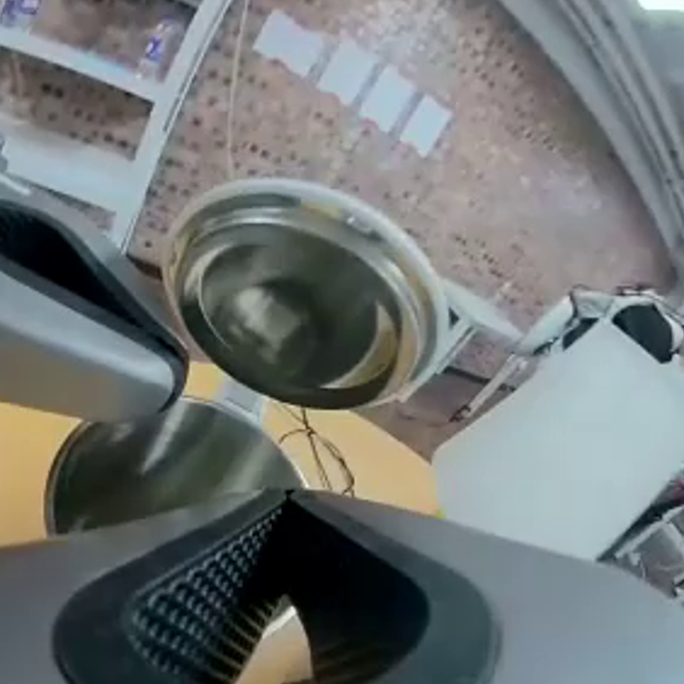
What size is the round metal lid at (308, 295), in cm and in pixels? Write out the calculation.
Physical span ≈ 12.1 cm
Endpoints: (174, 242), (437, 347)
Apparent span = sqrt((437 - 174)^2 + (347 - 242)^2) = 283 px
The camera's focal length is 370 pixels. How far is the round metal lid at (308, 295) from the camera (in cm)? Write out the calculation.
Depth = focal length * physical span / apparent span = 370 * 12.1 / 283 = 15.8 cm
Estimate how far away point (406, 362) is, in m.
0.155
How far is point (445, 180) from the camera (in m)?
2.200
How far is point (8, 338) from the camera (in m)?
0.086
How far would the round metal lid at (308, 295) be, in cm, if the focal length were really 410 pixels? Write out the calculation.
Depth = focal length * physical span / apparent span = 410 * 12.1 / 283 = 17.5 cm
